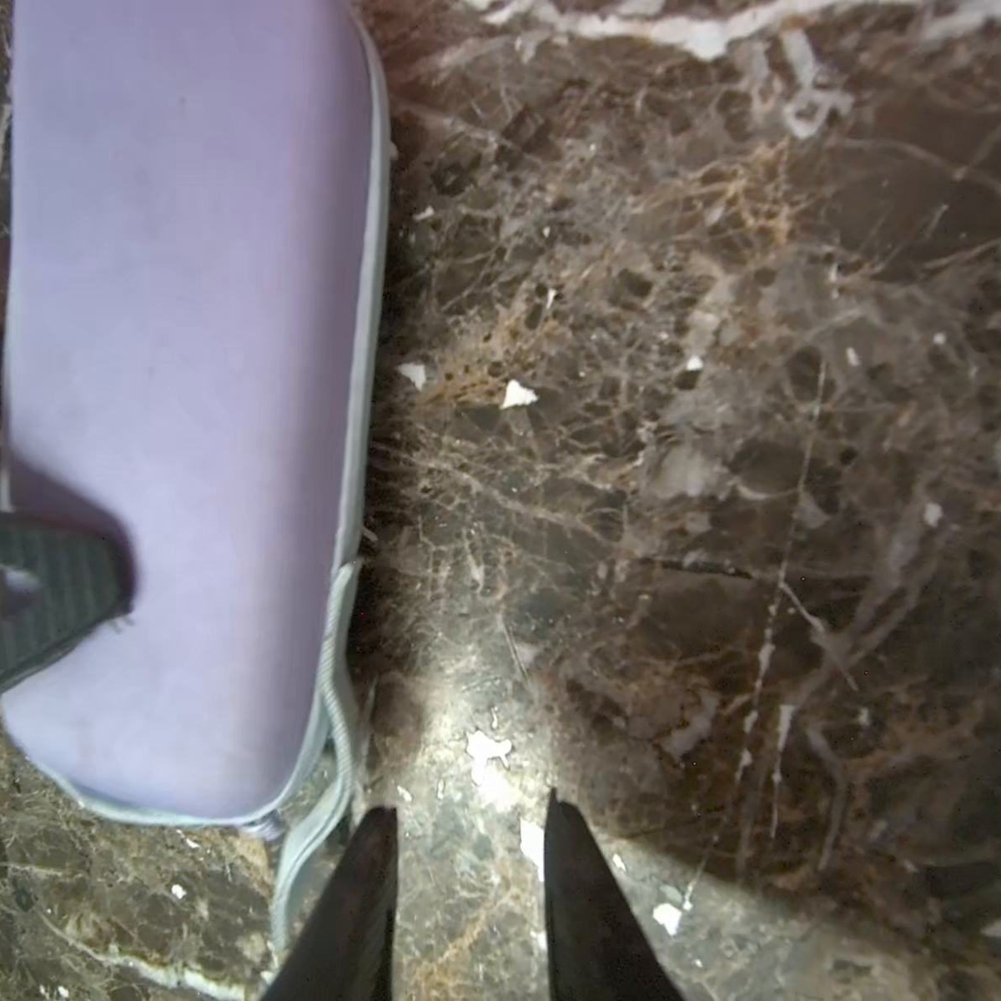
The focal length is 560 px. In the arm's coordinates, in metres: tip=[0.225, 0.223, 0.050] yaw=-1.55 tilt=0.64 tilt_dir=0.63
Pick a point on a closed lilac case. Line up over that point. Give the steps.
Closed lilac case: pixel (188, 346)
Where the gripper would land: (531, 754)
Error right in the picture ≈ -0.059 m
Error up in the picture ≈ 0.083 m
Picture right, in the arm's axes = (cos(yaw), sin(yaw)) = (cos(-1.55), sin(-1.55)) = (0.021, -1.000)
Picture up, in the arm's axes = (-sin(yaw), cos(yaw)) = (1.000, 0.021)
Move = error right · picture right + error up · picture up = -0.059 · (0.021, -1.000) + 0.083 · (1.000, 0.021) = (0.082, 0.061) m
New position = tip + move = (0.225, 0.223) + (0.082, 0.061) = (0.307, 0.284) m
Length of the move = √(0.082² + 0.061²) = 0.102 m
Lined up already (within 0.02 m)? 0.102 ≥ 0.02, so no
